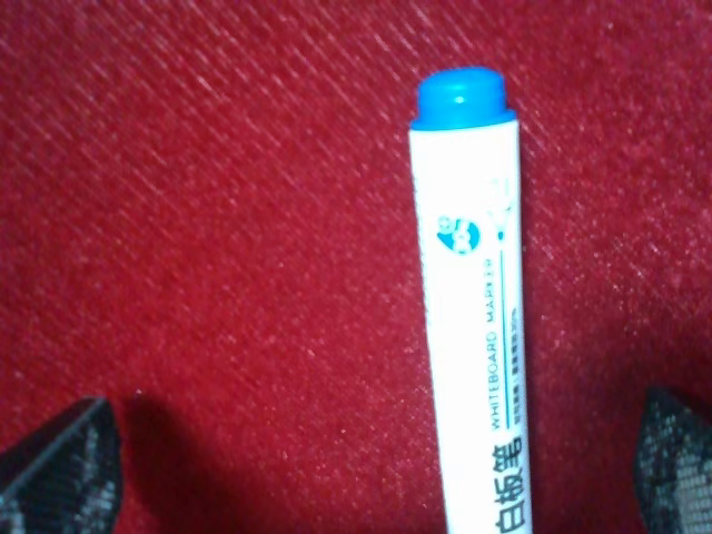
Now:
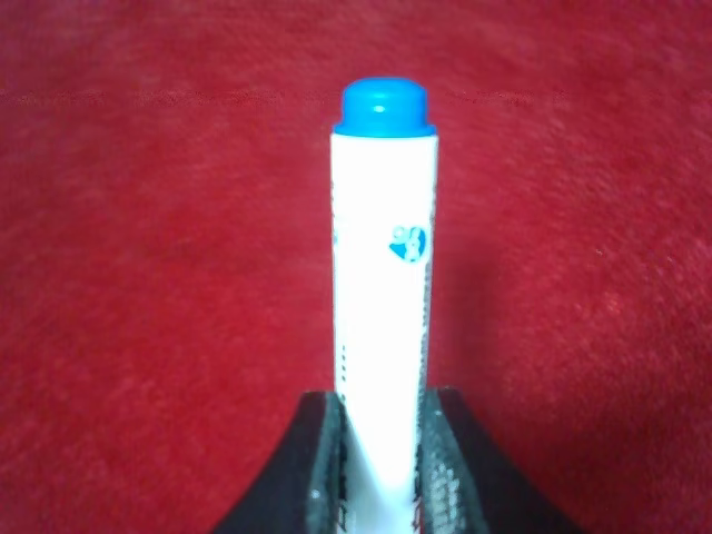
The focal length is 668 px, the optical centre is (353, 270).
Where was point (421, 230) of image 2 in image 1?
moved
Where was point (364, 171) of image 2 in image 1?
moved
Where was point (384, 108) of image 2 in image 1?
moved
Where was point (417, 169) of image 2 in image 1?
moved
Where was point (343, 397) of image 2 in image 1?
moved
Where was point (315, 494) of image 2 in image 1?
on the gripper
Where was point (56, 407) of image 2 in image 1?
out of view
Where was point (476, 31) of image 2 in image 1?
out of view
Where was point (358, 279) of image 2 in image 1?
moved
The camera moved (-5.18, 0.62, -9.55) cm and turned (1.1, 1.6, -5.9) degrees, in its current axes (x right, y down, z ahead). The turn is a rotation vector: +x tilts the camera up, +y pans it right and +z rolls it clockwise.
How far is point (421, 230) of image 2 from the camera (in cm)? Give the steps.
Same point in image 1: it moved, so can't triangulate
Depth ≈ 10.1 cm
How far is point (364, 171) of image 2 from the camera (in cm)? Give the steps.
Same point in image 1: it moved, so can't triangulate
Depth ≈ 9.7 cm
